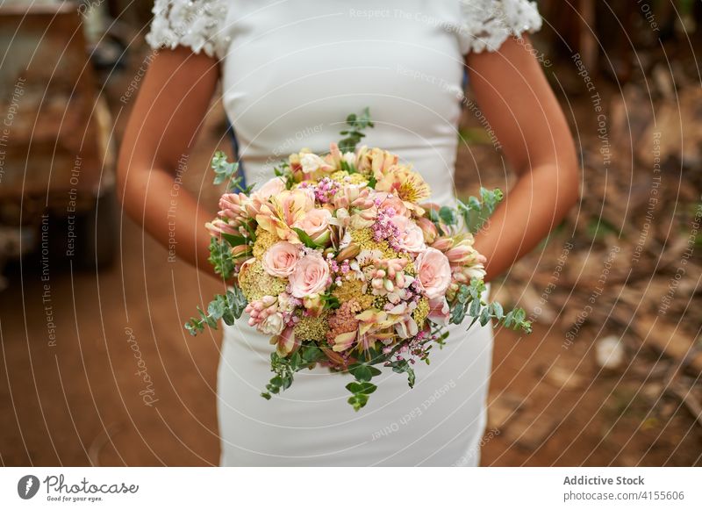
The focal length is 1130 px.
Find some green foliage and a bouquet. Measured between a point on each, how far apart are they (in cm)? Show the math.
Green foliage: at (484, 309), depth: about 131.0 cm
Bouquet: at (348, 264), depth: about 125.1 cm
Offset in the image plane: about 16.6 cm
Depth offset = 131.0 - 125.1 = 5.9 cm
Distance = sqrt(offset in the image plane^2 + depth offset^2) = sqrt(16.6^2 + 5.9^2) = 17.6 cm
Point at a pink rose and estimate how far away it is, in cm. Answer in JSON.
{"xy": [433, 272], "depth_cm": 126.9}
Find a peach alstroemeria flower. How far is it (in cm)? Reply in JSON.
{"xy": [285, 212], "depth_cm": 126.7}
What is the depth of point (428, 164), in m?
1.583
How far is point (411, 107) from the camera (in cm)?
153.4
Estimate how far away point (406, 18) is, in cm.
151.2
